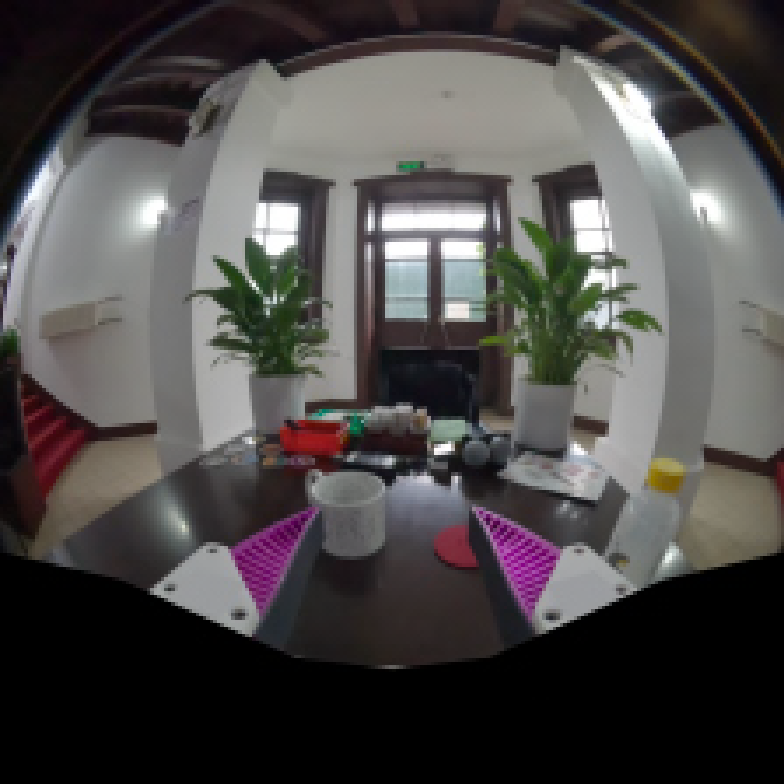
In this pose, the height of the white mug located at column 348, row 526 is 3.1 inches.
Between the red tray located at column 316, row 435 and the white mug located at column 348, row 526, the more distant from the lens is the red tray.
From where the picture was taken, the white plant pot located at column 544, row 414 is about 25.3 inches away.
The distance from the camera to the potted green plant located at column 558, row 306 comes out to 25.3 inches.
